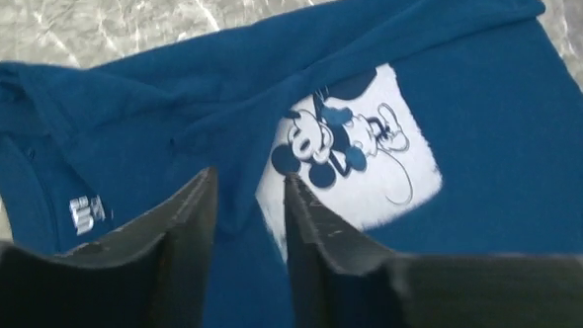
Operator: State whether the blue cloth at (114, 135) appears left or right of the gripper.
Robot: left
Operator: How far to go forward till I'm level with the blue cloth (cm)? Digits only.
Robot: 9.7
